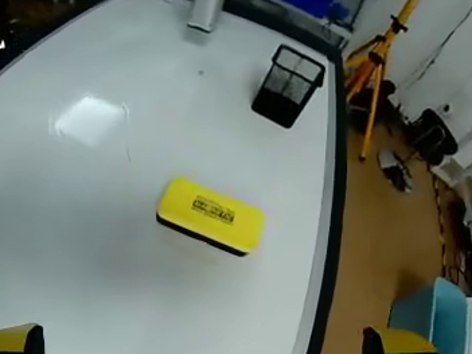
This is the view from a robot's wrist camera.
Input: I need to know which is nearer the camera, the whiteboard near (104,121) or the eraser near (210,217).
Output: the eraser
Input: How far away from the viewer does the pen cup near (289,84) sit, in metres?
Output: approximately 0.36 metres
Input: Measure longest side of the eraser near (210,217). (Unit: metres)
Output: approximately 0.11 metres
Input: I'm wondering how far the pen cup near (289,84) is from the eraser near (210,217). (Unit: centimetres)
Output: approximately 23 centimetres
